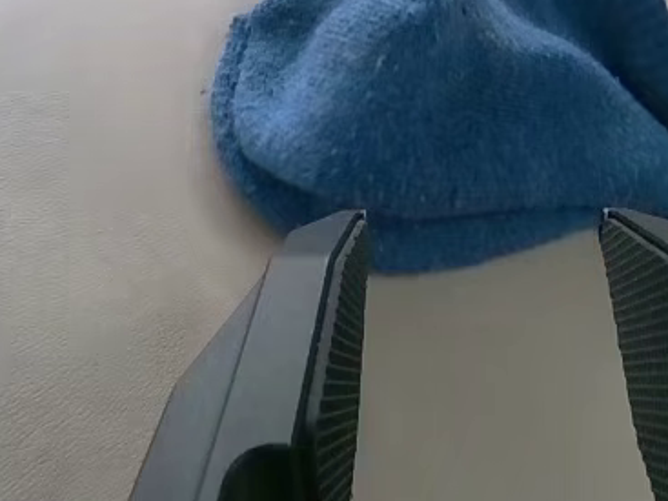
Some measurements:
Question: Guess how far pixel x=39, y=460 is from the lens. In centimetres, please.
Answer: Somewhere near 10.1 centimetres.

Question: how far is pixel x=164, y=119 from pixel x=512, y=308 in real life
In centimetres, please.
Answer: 7.9 centimetres or so.

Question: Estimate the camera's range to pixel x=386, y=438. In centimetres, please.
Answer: The depth is 12.1 centimetres.

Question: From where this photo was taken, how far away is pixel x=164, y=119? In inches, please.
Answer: 5.4 inches.

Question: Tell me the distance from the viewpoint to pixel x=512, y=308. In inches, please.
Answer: Close to 5.9 inches.

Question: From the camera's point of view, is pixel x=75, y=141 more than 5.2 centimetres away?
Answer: Yes

